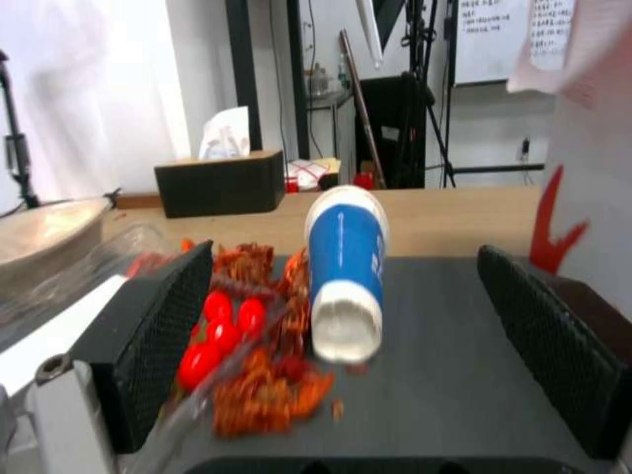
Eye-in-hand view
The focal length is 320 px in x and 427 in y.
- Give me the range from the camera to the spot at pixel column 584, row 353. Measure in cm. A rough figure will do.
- Depth: 7 cm.
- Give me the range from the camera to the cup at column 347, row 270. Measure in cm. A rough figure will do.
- Depth: 26 cm.
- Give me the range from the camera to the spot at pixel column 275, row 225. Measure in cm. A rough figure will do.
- Depth: 54 cm.
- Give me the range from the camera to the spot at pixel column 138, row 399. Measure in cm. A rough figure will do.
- Depth: 7 cm.
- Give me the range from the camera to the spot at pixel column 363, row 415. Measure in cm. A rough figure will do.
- Depth: 23 cm.
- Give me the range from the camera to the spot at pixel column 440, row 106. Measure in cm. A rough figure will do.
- Depth: 226 cm.
